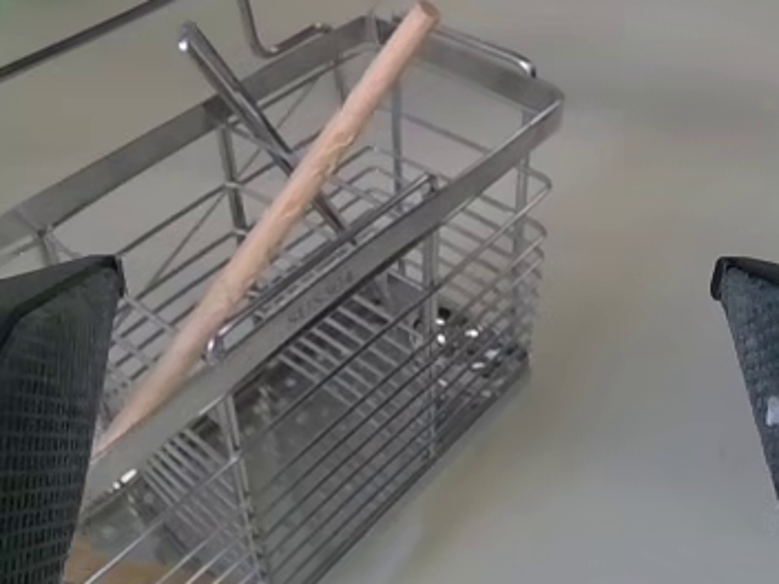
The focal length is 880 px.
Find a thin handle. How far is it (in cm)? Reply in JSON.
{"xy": [262, 244], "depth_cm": 17.1}
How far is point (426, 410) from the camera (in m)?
0.309
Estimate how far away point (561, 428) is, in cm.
32.3
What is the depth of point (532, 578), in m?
0.281
